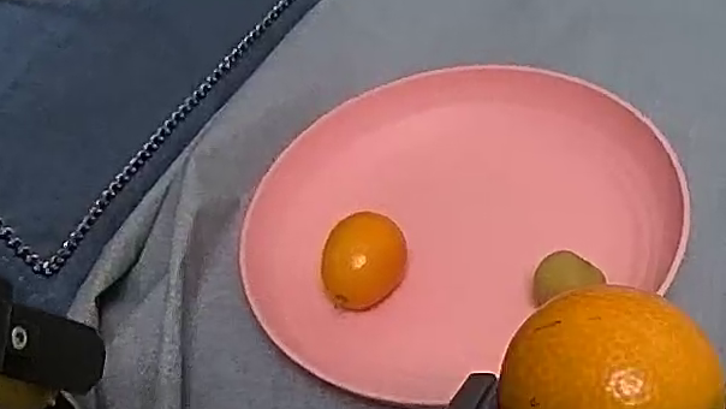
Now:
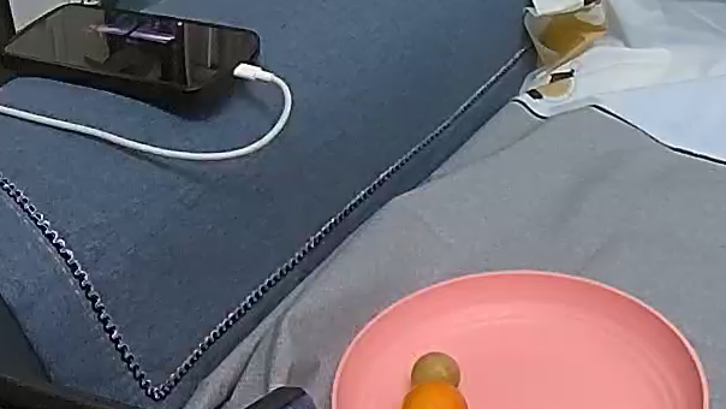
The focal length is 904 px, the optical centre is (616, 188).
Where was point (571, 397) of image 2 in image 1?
[527, 214]
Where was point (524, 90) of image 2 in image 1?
out of view
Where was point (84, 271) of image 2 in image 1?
out of view
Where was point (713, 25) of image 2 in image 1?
out of view
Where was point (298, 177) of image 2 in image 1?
out of view
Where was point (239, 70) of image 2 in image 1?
out of view
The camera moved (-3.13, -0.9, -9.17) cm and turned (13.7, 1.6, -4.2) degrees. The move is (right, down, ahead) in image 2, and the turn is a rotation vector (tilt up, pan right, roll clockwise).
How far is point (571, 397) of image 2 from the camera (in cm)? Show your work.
Match in image 1: (527, 214)
Lens distortion: small
Without the rotation = (527, 214) rotated by (-13.7, -1.6, 4.2) degrees = (488, 428)
Shift in x = 488 − 571 = -83 px
Pixels from centre = 488 − 616 = -128 px
Depth = (focal length × move right − pixels from centre × move ahead) / shift = (904 × (-3.13) − (-128) × (-9.17)) / (-83) = (-2829.52 − 1173.76) / (-83) = -4003.28 / (-83) = 48.2 cm
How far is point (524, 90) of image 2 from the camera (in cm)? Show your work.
Match in image 1: out of view, so can't triangulate
Depth by eye ≈ 82.7 cm
